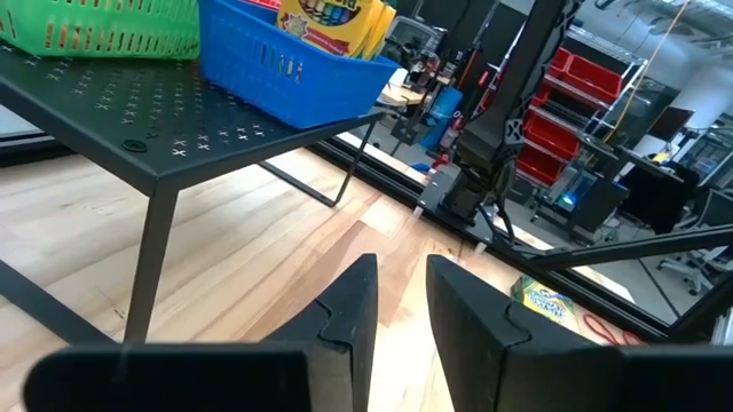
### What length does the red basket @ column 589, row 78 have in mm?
Roughly 520 mm at its longest.

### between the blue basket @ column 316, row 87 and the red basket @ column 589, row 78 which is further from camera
Probably the red basket.

